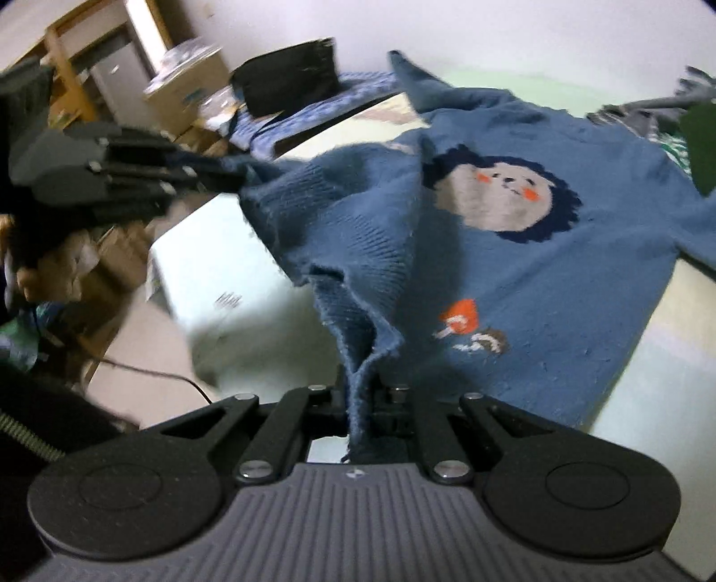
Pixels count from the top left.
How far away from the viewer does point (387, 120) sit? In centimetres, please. Roughly 50.6 cm
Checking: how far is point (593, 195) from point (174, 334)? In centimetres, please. Roughly 164.2 cm
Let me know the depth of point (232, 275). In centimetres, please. Roughly 33.2 cm
